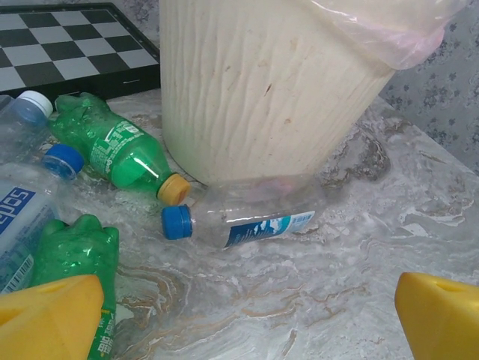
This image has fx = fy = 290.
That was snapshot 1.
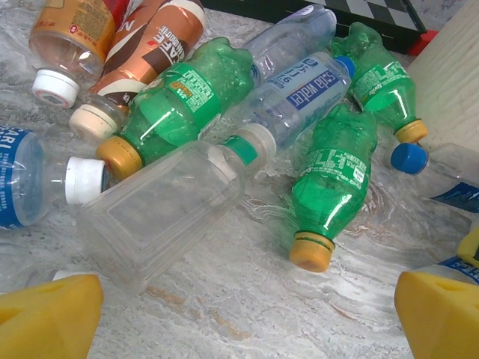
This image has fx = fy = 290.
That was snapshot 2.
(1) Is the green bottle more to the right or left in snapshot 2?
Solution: right
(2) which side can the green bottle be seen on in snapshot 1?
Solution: left
